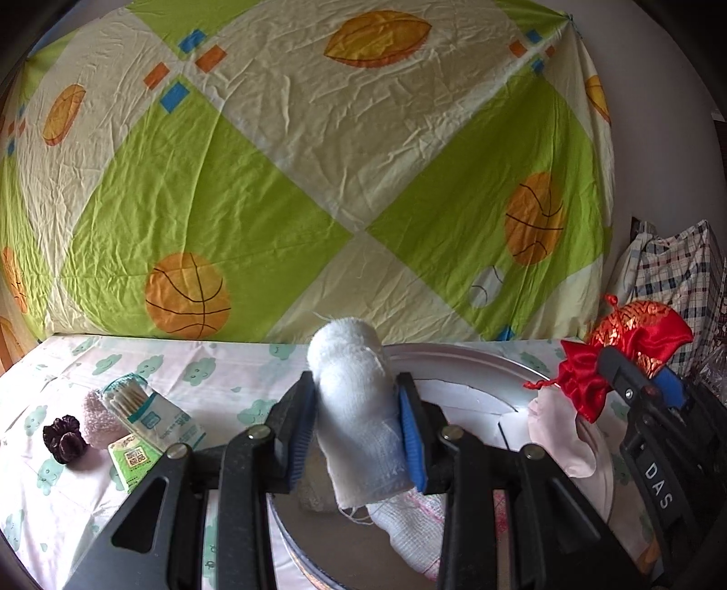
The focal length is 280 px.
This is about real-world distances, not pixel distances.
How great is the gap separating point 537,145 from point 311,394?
19.33 inches

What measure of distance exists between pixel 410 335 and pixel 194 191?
0.380m

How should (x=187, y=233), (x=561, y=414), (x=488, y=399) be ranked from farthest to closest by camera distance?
(x=187, y=233)
(x=488, y=399)
(x=561, y=414)

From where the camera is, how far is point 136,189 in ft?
0.884

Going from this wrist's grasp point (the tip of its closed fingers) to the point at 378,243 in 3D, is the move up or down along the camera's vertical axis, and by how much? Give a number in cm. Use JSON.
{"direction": "up", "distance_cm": 12.6}

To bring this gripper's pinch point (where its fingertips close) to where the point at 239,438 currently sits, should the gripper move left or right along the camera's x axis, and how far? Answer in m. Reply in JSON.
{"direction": "left", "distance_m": 0.036}

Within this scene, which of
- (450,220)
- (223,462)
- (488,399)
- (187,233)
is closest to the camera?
(223,462)

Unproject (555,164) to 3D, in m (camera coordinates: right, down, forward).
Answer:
(0.339, -0.248, 0.330)

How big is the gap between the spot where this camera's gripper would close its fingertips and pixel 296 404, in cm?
4.1

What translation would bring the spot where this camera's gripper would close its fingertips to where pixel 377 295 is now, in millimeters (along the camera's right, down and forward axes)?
(33, -56, 278)

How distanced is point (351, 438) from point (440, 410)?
34mm

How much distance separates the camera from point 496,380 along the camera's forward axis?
0.902ft

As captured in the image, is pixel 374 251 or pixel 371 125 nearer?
pixel 371 125

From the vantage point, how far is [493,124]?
300 millimetres

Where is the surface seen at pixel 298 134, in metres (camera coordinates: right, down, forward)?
(-0.069, -0.213, 0.283)

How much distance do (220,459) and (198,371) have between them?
31.7cm

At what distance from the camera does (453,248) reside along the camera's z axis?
0.390 meters

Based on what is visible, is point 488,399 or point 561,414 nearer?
point 561,414

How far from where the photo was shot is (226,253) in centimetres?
33.0

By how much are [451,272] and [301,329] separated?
0.245m

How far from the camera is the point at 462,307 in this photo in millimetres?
422

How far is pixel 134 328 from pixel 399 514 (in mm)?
473

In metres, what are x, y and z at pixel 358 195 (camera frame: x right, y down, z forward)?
(0.004, -0.143, 0.326)

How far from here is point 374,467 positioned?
8.8 cm

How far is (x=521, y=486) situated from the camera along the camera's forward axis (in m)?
0.055

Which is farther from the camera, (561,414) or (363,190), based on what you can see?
(363,190)

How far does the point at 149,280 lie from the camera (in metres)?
0.326
